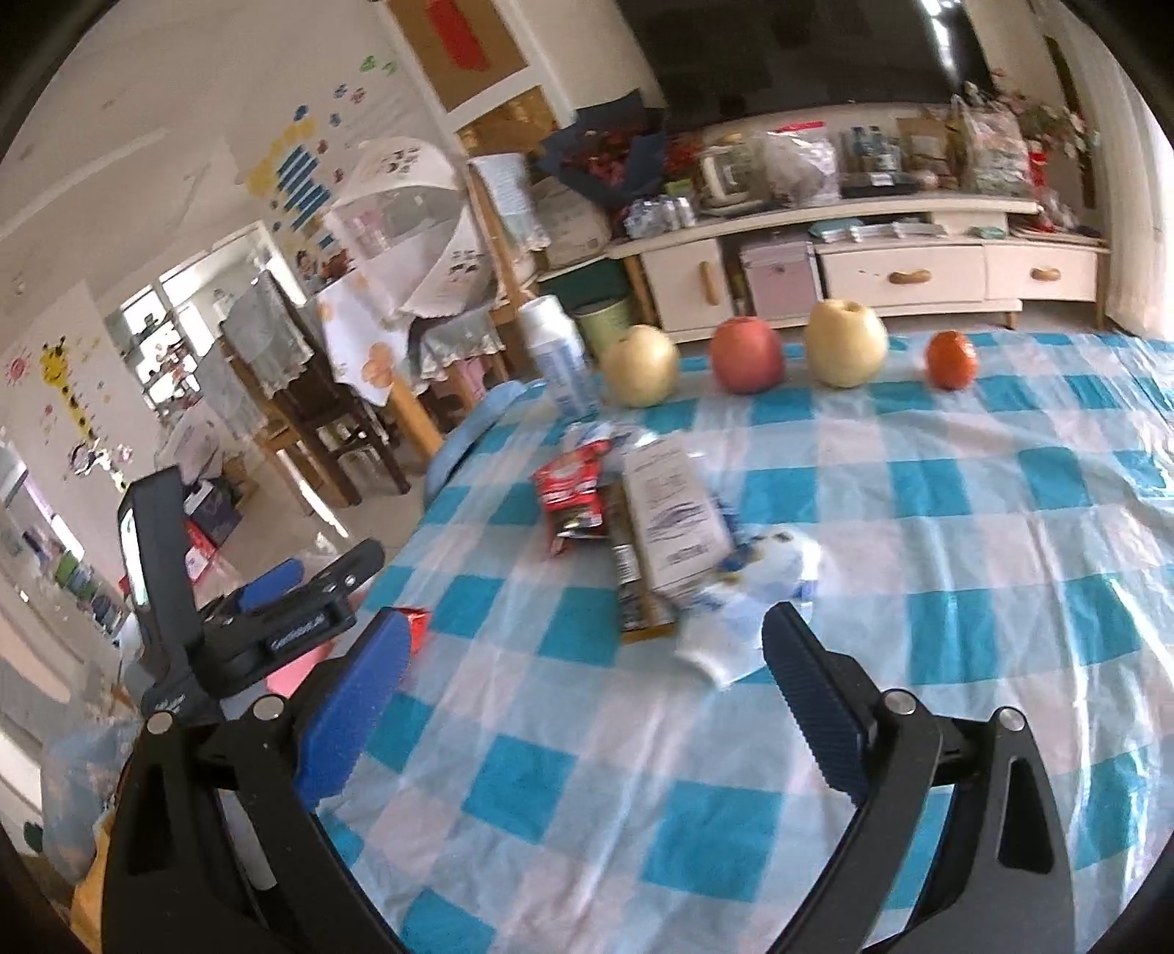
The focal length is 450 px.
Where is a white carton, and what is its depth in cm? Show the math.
Location: (682, 534)
Opposite edges: (636, 531), (714, 503)
Size in the image = sqrt((714 - 636)**2 + (531 - 503)**2) = 83 px
Actual size ~ 5.3 cm
Distance = focal length * actual size / size in the image = 450 * 5.3 / 83 = 28.7 cm
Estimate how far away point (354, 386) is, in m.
1.264
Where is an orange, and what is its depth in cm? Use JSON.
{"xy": [952, 359], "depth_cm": 27.9}
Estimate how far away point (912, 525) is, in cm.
22.9
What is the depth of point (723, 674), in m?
0.205
